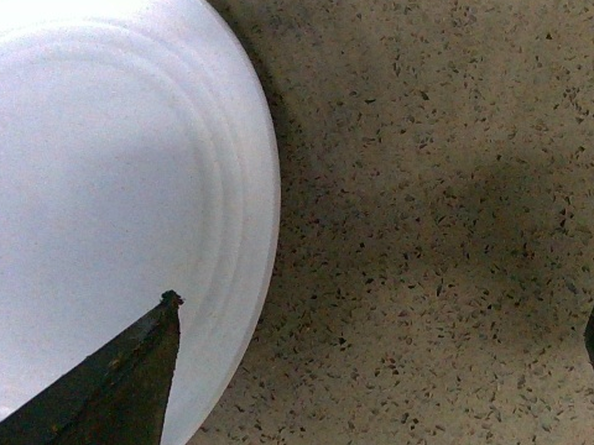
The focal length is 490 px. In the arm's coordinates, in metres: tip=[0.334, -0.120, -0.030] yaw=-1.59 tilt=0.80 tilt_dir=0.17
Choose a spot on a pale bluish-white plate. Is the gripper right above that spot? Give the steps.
Pale bluish-white plate: at (77, 188)
Spot straight below the gripper: (396, 324)
Error right in the picture ≈ -0.122 m
Error up in the picture ≈ 0.049 m
Picture right, in the arm's axes = (cos(yaw), sin(yaw)) = (cos(-1.59), sin(-1.59)) = (-0.019, -1.000)
Picture up, in the arm's axes = (-sin(yaw), cos(yaw)) = (1.000, -0.019)
Move = error right × picture right + error up × picture up = -0.122 × (-0.019, -1.000) + 0.049 × (1.000, -0.019) = (0.051, 0.121) m
Target = tip + move = (0.334, -0.120) + (0.051, 0.121) = (0.385, 0.001) m
Distance to move = √(0.051² + 0.121²) = 0.131 m
Lined up (within 0.02 m)? 0.131 ≥ 0.02, so no
